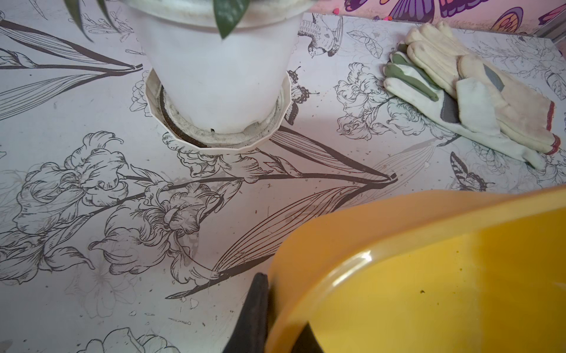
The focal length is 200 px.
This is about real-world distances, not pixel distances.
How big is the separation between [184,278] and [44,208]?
0.465ft

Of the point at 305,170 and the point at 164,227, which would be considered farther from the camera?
the point at 305,170

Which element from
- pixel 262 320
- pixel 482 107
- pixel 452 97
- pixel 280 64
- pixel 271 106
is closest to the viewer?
pixel 262 320

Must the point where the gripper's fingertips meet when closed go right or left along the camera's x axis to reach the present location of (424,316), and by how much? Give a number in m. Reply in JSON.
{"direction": "right", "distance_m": 0.099}

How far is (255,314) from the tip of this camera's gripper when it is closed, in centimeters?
2.8

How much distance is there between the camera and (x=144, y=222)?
0.19m

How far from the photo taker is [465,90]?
0.27 m

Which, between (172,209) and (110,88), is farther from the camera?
(110,88)

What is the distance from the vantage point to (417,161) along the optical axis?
259 millimetres

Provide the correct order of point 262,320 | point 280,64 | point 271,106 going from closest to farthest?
point 262,320 → point 280,64 → point 271,106

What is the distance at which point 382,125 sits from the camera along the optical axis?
0.27 m

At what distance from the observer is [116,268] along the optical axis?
0.17 m

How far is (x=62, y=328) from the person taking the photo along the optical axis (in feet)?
0.51

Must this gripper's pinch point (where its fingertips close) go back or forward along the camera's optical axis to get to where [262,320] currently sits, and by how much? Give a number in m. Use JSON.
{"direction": "back", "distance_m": 0.029}

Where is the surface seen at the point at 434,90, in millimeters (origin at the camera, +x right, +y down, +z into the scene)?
(236, -115, 294)

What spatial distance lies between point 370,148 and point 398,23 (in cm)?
26.8

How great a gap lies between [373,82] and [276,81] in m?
0.19

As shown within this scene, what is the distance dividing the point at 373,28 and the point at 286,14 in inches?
12.69

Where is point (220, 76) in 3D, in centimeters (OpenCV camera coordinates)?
(-4.1, -6.8, 14.9)

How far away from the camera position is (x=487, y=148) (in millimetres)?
284

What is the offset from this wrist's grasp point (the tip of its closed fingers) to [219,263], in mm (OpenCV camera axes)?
(-52, 29, 90)

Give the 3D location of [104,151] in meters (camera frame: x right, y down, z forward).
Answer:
(-0.177, -0.021, 0.205)

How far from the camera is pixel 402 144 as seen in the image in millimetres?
266

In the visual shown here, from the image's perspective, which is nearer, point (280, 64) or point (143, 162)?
point (280, 64)

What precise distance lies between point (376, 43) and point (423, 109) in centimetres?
13.5

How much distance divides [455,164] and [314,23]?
0.945 feet

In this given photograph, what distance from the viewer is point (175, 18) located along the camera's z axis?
0.10m
